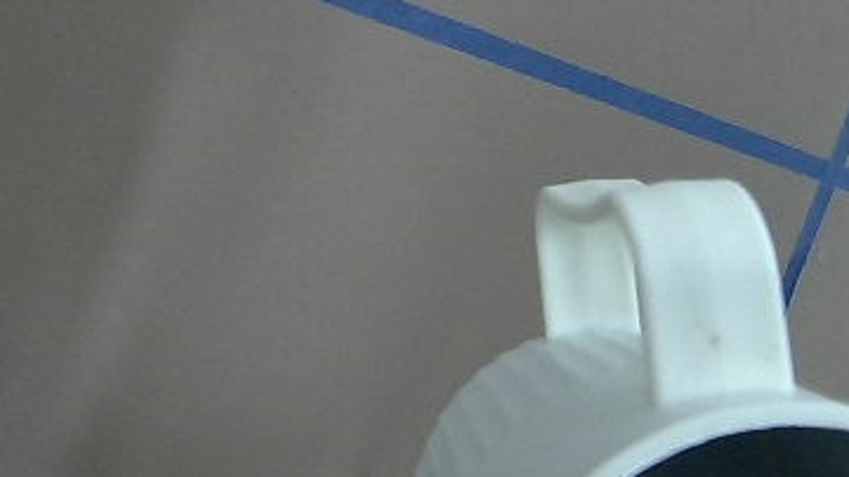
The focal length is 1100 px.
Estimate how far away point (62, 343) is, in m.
0.345
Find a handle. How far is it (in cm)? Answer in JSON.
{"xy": [668, 263], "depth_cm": 15.3}
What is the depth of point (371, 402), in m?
0.402
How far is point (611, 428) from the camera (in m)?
0.153
